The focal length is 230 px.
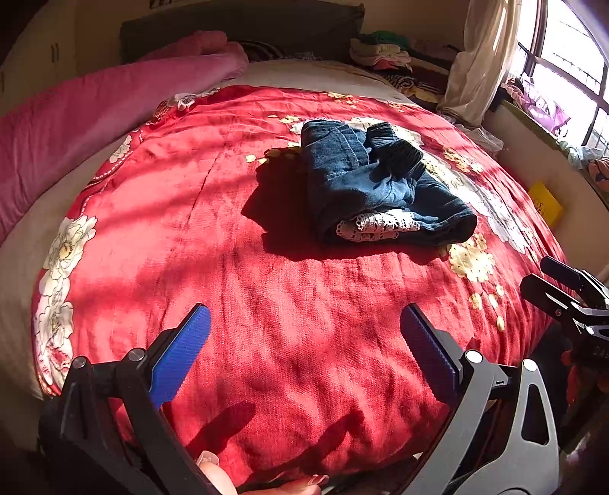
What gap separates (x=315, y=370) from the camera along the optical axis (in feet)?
0.483

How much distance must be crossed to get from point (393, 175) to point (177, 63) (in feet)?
2.362

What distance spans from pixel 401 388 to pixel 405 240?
0.464 feet

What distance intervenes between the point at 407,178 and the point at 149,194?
0.308 metres

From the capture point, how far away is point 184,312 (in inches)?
6.28

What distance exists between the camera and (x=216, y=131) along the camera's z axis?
0.343 metres

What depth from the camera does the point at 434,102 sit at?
4.428ft

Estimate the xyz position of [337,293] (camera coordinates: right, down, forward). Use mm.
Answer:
(28, 41, 188)

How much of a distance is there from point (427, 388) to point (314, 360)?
98mm

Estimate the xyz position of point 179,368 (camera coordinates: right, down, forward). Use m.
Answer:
(-0.049, 0.050, 0.073)

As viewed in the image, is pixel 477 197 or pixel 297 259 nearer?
pixel 297 259

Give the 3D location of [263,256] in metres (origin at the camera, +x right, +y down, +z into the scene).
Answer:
(-0.034, 0.011, 0.198)

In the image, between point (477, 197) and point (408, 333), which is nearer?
point (408, 333)

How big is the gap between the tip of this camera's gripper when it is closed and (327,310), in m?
0.055

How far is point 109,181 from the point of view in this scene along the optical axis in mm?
258

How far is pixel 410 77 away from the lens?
1.258 meters

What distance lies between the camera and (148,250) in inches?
7.48

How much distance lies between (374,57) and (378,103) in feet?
3.864

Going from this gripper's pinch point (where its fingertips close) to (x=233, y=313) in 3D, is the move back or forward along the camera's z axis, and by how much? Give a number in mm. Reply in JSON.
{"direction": "forward", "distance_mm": 34}

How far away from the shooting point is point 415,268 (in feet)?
0.681

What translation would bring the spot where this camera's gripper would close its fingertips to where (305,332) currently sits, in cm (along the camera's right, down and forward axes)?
(0.2, 3.1, 3.4)

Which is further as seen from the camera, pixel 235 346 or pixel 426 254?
pixel 426 254

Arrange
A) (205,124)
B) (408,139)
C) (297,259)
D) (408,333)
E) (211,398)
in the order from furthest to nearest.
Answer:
(408,139), (205,124), (297,259), (211,398), (408,333)

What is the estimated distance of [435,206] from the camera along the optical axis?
0.228 m

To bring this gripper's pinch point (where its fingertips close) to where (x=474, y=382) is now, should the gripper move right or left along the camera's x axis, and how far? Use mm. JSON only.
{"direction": "right", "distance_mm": 54}

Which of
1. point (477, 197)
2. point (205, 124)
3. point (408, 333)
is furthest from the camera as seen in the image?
point (205, 124)

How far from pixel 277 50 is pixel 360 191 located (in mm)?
1750
